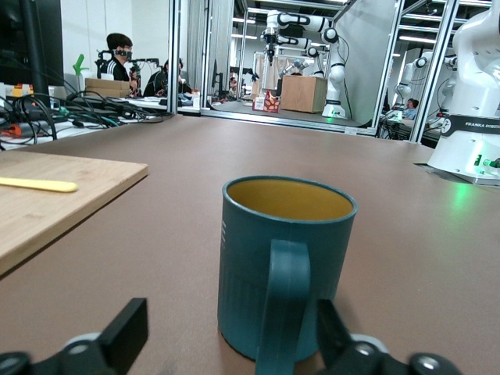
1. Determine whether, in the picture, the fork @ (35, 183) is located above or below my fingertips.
Above.
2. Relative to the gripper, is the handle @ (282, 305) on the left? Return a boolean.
False
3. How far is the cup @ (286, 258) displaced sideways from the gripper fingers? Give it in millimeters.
Right by 26 millimeters.
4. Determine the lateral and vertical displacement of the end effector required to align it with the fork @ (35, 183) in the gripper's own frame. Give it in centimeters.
Left by 24.8 centimeters / up by 5.3 centimeters.
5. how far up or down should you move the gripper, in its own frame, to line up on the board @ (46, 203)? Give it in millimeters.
Up by 35 millimeters.
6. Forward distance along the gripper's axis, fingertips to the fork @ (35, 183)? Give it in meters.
0.197 meters.
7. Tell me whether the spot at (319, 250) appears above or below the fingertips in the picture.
Above.
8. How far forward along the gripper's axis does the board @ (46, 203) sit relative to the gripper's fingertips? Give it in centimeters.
16.0 centimeters.
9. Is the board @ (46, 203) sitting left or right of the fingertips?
Left.
